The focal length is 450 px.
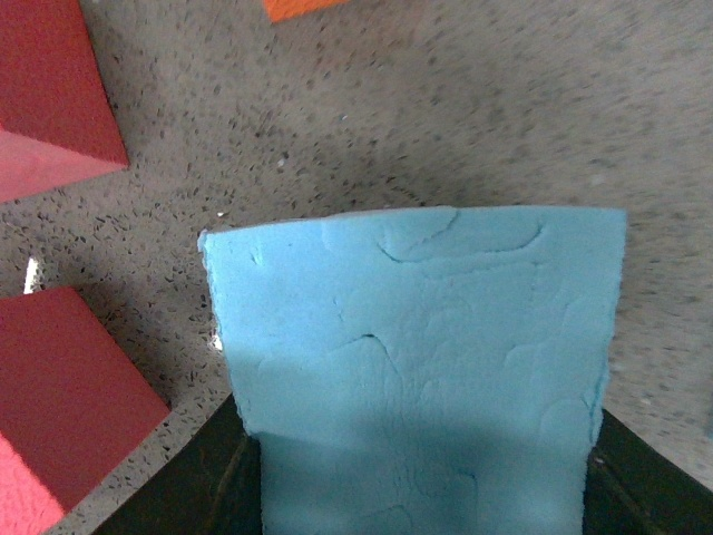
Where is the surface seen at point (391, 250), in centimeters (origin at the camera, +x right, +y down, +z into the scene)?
(0.5, -0.3, 6.3)

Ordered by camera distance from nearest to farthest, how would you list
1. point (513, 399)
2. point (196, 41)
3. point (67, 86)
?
point (513, 399) < point (67, 86) < point (196, 41)

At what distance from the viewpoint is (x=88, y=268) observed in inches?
6.05

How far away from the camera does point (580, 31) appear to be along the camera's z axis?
0.507ft

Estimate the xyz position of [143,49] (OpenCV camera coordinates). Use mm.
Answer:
(-72, -76, 149)

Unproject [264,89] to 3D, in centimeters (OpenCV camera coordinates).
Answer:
(-3.1, -6.3, 15.2)

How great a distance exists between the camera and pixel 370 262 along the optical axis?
6.4 cm

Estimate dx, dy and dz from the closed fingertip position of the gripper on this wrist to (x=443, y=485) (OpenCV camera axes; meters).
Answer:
(0.005, 0.011, -0.033)

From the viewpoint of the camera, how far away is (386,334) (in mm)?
65

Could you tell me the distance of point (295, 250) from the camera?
0.211 feet

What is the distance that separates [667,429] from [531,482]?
0.138 m

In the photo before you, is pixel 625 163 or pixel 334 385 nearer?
pixel 334 385

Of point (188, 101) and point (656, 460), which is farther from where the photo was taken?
point (188, 101)

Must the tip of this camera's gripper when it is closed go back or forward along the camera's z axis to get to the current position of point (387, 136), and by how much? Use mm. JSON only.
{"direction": "forward", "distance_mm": 52}

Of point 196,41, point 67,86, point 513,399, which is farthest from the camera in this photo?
point 196,41

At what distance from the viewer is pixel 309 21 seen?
15.1 cm

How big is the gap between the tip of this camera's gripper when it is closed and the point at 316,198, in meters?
0.074

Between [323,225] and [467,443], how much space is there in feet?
0.128

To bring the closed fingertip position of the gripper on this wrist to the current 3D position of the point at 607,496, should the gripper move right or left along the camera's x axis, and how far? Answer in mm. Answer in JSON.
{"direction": "right", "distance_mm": 27}

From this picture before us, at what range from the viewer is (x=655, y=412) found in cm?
16.6

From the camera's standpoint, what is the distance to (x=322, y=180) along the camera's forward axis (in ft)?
0.506

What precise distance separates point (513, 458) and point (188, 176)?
0.438 feet

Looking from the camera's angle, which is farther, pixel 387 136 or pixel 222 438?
pixel 387 136

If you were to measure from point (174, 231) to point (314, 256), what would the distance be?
0.351ft

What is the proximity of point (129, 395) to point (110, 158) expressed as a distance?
7.7 cm

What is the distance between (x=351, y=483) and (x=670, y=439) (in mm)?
158

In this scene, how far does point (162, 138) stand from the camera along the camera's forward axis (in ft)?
0.498
